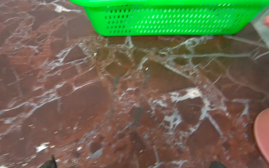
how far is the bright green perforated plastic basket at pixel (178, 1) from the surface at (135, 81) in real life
Just about 13.1cm.
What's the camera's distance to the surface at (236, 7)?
24.9cm from the camera.
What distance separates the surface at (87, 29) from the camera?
Maybe 32.5cm.
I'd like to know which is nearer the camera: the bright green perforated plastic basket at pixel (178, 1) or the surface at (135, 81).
It's the bright green perforated plastic basket at pixel (178, 1).
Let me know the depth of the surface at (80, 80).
26.2cm, roughly.
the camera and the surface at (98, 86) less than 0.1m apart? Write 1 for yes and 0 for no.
0
